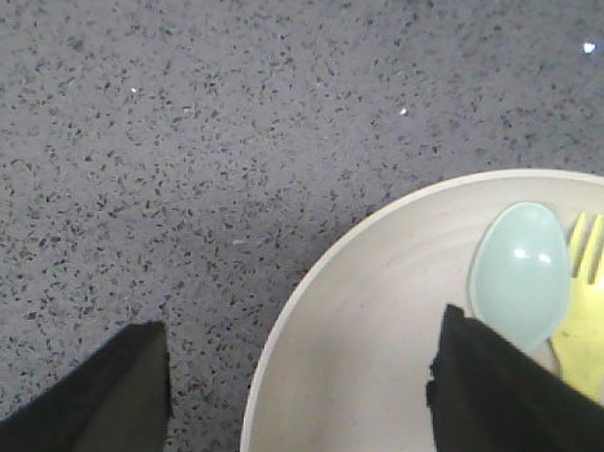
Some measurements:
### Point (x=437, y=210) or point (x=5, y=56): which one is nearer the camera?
point (x=437, y=210)

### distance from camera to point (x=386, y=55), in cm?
27.1

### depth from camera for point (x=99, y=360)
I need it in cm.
9.8

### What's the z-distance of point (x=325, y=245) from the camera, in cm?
24.7

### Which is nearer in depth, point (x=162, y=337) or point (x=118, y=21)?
point (x=162, y=337)

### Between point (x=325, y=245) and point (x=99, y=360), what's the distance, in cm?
15.5

